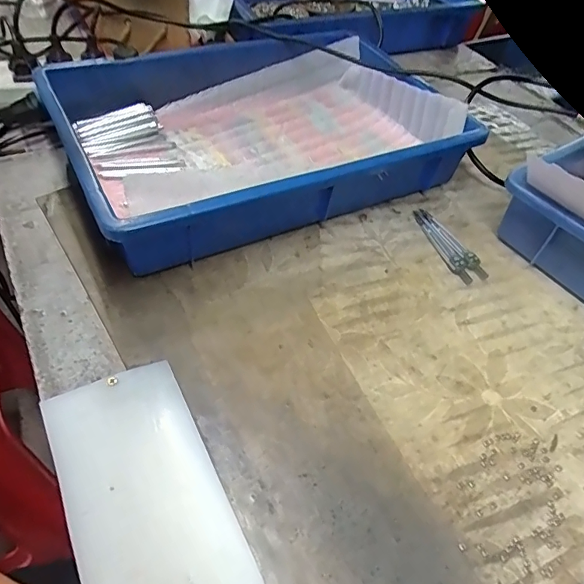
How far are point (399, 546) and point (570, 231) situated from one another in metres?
0.32

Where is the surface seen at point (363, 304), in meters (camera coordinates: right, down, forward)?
(0.067, 0.012, 0.438)

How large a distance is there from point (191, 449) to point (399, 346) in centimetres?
19.6

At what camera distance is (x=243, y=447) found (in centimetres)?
33.7

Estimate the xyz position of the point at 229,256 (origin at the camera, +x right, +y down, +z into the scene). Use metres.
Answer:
(-0.061, -0.034, 0.457)

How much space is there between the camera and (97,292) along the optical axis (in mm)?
407

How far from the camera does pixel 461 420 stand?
372 mm

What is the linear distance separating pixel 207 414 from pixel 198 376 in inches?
1.32

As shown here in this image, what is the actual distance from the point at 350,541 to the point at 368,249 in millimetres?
278

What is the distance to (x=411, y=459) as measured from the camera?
13.72 inches

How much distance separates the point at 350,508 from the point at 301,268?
0.22 m

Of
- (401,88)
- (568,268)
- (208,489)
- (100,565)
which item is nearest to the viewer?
(100,565)

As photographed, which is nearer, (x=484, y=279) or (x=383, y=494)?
(x=383, y=494)

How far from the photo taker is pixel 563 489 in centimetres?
34.4

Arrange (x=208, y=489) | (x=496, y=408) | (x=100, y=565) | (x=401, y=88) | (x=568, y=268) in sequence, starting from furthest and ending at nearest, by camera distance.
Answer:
1. (x=401, y=88)
2. (x=568, y=268)
3. (x=496, y=408)
4. (x=208, y=489)
5. (x=100, y=565)

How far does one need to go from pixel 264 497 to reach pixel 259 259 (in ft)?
0.73

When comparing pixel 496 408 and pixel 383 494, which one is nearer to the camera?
pixel 383 494

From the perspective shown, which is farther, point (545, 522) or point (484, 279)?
point (484, 279)

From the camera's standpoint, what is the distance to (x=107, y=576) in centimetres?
27.2

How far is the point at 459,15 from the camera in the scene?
0.74m

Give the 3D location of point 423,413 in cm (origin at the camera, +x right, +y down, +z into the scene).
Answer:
(10.6, 9.7, 37.3)

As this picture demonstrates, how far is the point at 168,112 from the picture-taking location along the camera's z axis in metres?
0.55

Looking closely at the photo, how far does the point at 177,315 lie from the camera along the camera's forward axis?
1.321 ft
